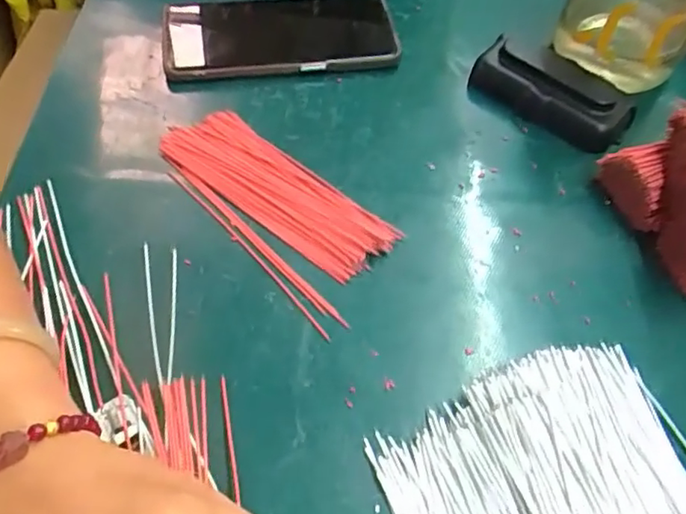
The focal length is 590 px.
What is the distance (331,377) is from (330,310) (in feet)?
0.124

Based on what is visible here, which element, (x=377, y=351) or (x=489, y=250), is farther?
(x=489, y=250)

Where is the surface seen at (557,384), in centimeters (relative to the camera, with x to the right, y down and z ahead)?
(10.2, 6.1, 28.4)

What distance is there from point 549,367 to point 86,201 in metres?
0.266

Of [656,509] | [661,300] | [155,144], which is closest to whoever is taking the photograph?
[656,509]

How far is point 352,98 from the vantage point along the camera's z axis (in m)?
0.404

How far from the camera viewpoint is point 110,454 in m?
0.215

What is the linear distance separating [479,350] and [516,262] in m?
0.063

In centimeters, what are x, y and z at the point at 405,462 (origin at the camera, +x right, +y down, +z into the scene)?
(2.9, 9.4, 27.2)

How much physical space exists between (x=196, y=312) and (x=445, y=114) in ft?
0.691

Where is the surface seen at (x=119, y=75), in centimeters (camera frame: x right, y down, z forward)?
(-15.3, -12.4, 40.8)

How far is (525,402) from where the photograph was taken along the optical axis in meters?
0.271

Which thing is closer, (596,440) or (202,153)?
(596,440)

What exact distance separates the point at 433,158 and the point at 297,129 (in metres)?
0.089

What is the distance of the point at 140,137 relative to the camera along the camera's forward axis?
0.376 meters

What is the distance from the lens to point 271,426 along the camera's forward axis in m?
0.280

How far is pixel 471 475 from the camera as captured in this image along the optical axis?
261 millimetres

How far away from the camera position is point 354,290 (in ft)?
1.059

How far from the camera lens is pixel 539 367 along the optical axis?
28.8 cm

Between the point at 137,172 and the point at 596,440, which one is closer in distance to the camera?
the point at 596,440

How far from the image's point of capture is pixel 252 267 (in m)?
0.325

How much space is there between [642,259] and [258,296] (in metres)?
0.220

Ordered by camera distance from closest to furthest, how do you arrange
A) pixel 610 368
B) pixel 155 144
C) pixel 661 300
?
pixel 610 368, pixel 661 300, pixel 155 144
